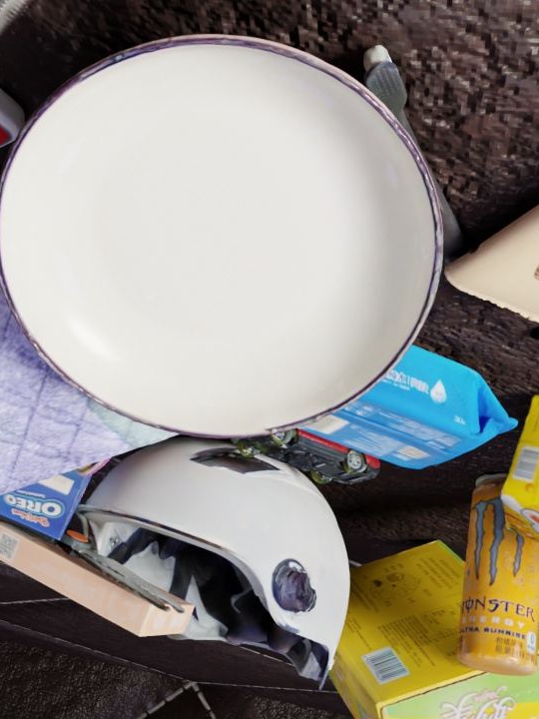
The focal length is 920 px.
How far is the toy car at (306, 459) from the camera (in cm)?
68.9
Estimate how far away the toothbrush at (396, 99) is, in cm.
42.5
